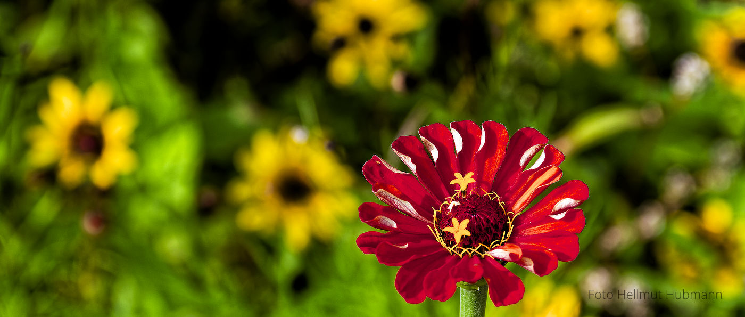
> Need the closer of the yellow flower located at column 290, row 187 and the red petal located at column 556, row 202 to the camera.
the red petal
> Guess how far the red zinnia flower located at column 471, row 210 is from the lens. Use cm. Round it.
That's 21 centimeters.
> Distance from camera: which is greater, the yellow petal located at column 65, row 99 or the ring of yellow florets?
It would be the yellow petal.
> How far is the dark flower center located at column 478, row 221 to the yellow petal located at column 65, row 99? Use cm. Round it.
Just about 27 centimeters.
